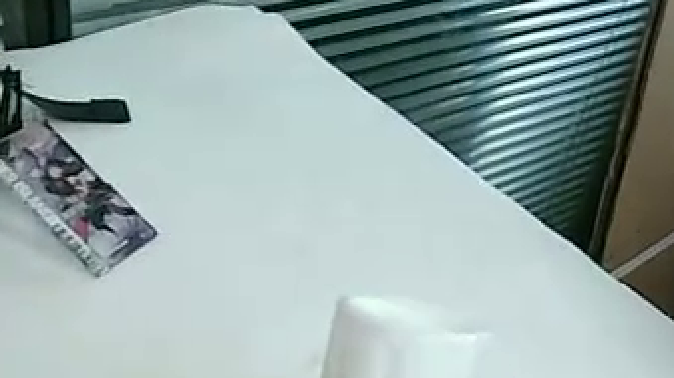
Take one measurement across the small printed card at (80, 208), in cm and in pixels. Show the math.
True size ≈ 9.5 cm
Edge pixels: (10, 135), (126, 256)
Size in the image = √((126 - 10)² + (256 - 135)²) = 168 px
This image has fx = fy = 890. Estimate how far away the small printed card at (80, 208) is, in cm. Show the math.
Distance = focal length · true size / size in the image = 890 · 9.5 / 168 = 50.3 cm
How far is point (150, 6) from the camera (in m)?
0.747
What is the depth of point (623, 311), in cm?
55.9
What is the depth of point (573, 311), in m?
0.550
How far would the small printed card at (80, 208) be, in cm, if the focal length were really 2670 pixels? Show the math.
Distance = focal length · true size / size in the image = 2670 · 9.5 / 168 = 151.0 cm
